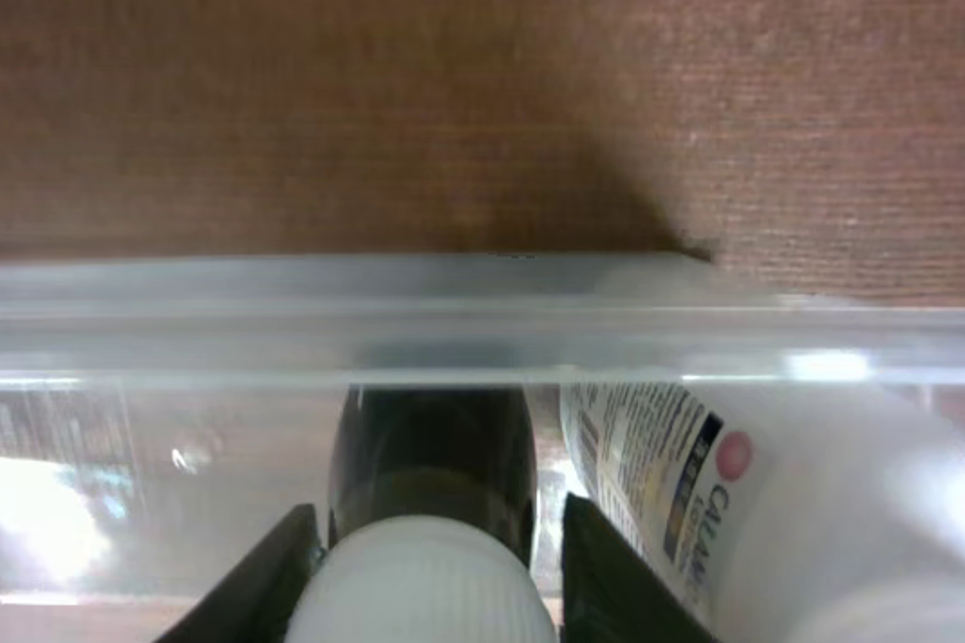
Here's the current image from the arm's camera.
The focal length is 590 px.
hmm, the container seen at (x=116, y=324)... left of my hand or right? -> Left, no doubt.
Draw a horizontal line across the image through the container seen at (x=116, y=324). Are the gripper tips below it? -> Yes.
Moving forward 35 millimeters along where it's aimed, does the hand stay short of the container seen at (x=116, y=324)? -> yes
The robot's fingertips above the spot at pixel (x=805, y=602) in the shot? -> Yes.
